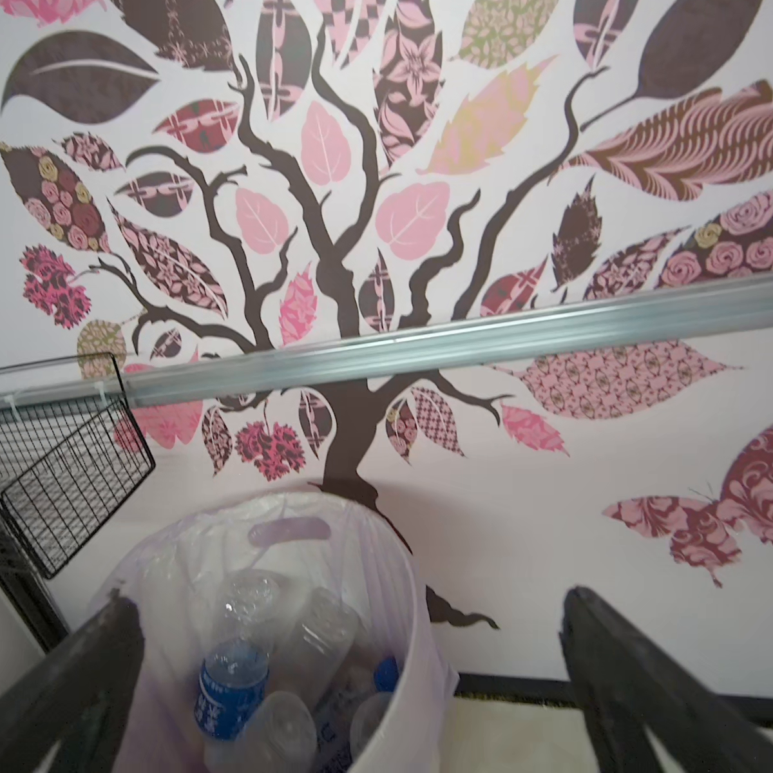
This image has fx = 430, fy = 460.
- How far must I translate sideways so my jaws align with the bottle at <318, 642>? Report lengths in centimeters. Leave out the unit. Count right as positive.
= -2.7
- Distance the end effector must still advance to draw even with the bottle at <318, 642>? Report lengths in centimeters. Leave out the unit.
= 20.4
